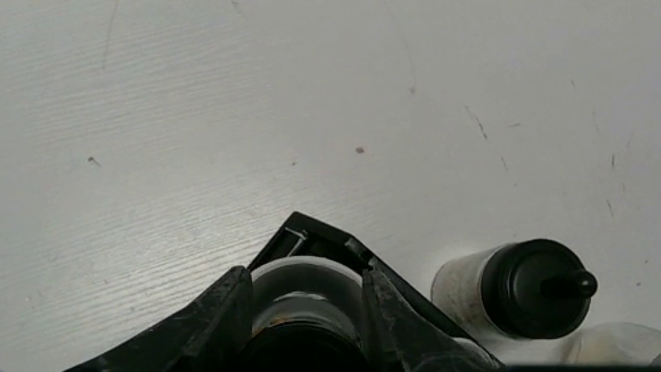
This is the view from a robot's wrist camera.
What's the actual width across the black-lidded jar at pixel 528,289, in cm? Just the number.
5.6
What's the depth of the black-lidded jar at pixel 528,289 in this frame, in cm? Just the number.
30.6
